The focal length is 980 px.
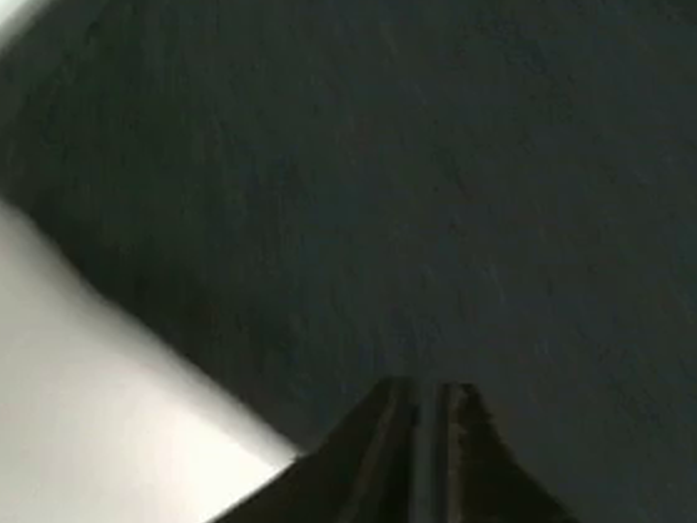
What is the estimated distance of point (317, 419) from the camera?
26.1cm

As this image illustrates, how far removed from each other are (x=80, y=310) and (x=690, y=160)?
0.555ft

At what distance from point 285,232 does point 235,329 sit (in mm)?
27

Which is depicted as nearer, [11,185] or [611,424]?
[11,185]

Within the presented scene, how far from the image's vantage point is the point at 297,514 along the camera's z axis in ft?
0.303

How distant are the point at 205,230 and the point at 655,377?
140 millimetres

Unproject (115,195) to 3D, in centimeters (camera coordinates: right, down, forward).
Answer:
(-5.3, -1.5, 23.5)

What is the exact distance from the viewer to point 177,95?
0.766 feet

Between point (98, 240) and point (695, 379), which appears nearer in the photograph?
point (98, 240)

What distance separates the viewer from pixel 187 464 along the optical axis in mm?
257

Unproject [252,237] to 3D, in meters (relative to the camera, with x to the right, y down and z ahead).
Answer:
(-0.023, -0.006, 0.245)

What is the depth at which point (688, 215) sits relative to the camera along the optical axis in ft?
0.906

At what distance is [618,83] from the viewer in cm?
26.1

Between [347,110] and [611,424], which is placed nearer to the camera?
[347,110]

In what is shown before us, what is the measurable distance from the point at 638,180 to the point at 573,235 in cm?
2.5

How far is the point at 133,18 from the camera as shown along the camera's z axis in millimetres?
227

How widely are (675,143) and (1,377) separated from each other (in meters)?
0.187

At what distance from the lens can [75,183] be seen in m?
0.233

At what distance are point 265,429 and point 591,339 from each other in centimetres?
9.6

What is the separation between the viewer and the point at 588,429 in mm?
283

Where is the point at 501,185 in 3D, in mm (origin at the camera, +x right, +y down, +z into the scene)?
(41, -20, 259)
